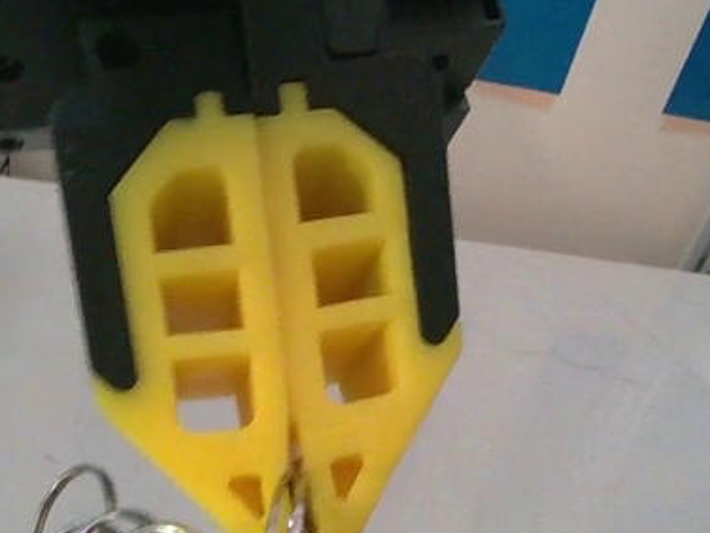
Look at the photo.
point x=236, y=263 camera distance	10 cm
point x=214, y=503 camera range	10 cm
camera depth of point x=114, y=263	9 cm
